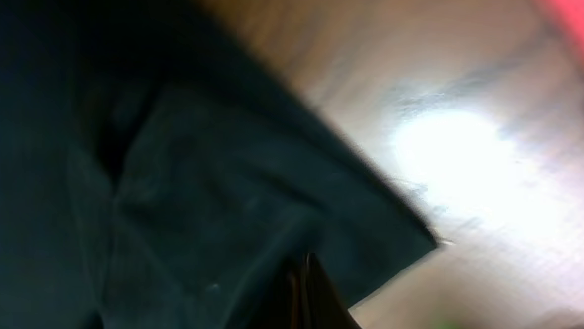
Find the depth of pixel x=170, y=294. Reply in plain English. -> Maybe 7.2 in.
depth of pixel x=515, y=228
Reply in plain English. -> It's about 6.0 in away.
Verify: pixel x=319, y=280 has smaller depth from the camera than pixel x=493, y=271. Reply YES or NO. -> YES
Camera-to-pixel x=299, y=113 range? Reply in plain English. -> Depth: 5.1 in.
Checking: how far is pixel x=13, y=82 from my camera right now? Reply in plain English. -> The camera is 5.1 in from pixel x=13, y=82.
